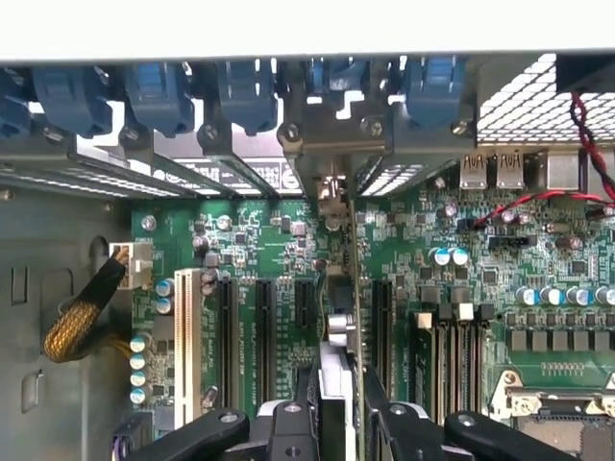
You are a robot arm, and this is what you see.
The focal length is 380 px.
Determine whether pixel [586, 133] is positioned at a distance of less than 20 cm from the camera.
Yes

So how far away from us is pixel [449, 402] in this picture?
Around 19.7 cm

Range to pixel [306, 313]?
Around 19.8 cm

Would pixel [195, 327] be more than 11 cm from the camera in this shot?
Yes

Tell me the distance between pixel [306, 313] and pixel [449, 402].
Around 8.9 cm

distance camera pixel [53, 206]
Around 15.8 cm

